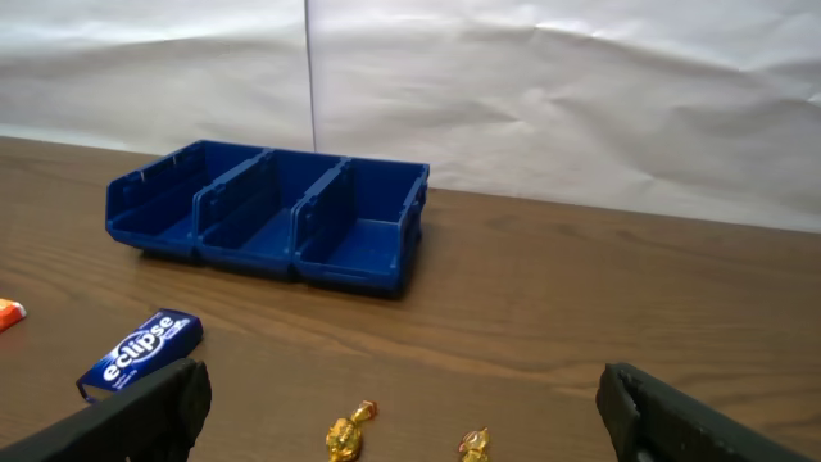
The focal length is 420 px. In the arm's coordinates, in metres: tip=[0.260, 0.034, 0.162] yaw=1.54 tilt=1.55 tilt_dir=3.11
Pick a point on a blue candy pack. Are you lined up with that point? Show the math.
Blue candy pack: pixel (160, 342)
Going straight down, the gripper lands: below the image
Offset right in the image ≈ -0.175 m
Offset up in the image ≈ 0.148 m
Image right, in the arm's axes = (cos(yaw), sin(yaw)) = (cos(1.54), sin(1.54)) = (0.031, 1.000)
Image up, in the arm's axes = (-sin(yaw), cos(yaw)) = (-1.000, 0.031)
Move = offset right × image right + offset up × image up = -0.175 × (0.031, 1.000) + 0.148 × (-1.000, 0.031) = (-0.153, -0.170) m
New position = tip + move = (0.260, 0.034) + (-0.153, -0.170) = (0.107, -0.136) m
Distance to move = √((-0.153)² + (-0.170)²) = 0.229 m
Lined up (within 0.02 m)? 0.229 ≥ 0.02, so no
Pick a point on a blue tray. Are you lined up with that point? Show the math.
Blue tray: pixel (277, 212)
Going straight down, the gripper lands: below the image
Offset right in the image ≈ -0.158 m
Offset up in the image ≈ 0.380 m
Image right, in the arm's axes = (cos(yaw), sin(yaw)) = (cos(1.54), sin(1.54)) = (0.031, 1.000)
Image up, in the arm's axes = (-sin(yaw), cos(yaw)) = (-1.000, 0.031)
Move = offset right × image right + offset up × image up = -0.158 × (0.031, 1.000) + 0.380 × (-1.000, 0.031) = (-0.385, -0.146) m
New position = tip + move = (0.260, 0.034) + (-0.385, -0.146) = (-0.125, -0.112) m
Distance to move = √((-0.385)² + (-0.146)²) = 0.412 m
Lined up (within 0.02 m)? 0.412 ≥ 0.02, so no
